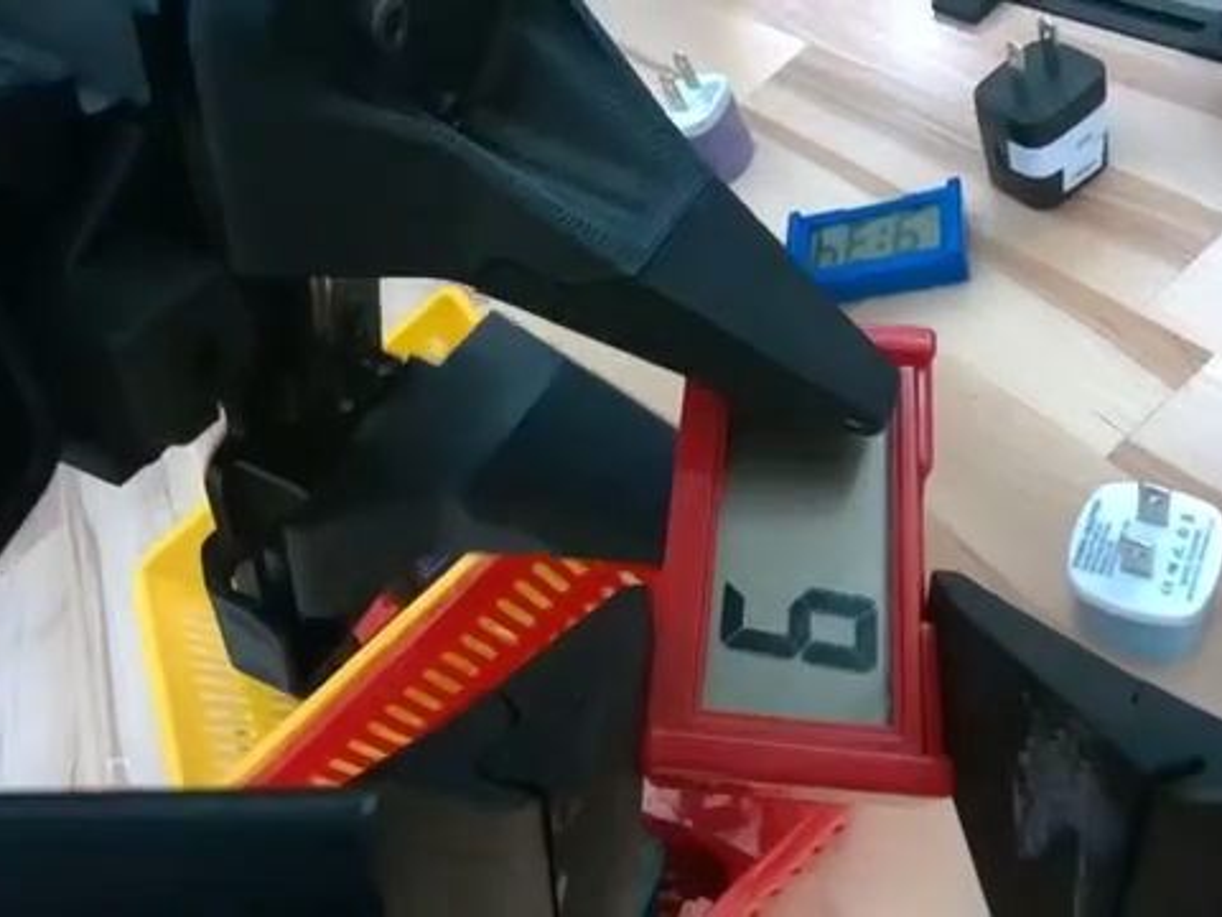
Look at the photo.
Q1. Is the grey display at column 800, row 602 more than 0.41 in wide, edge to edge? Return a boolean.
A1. True

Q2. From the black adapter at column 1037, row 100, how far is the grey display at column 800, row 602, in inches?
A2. 8.7 in

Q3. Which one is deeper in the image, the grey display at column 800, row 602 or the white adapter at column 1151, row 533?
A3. The white adapter

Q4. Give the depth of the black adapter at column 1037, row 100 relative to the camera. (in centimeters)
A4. 25.4 cm

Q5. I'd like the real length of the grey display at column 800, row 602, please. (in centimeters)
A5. 3.6 cm

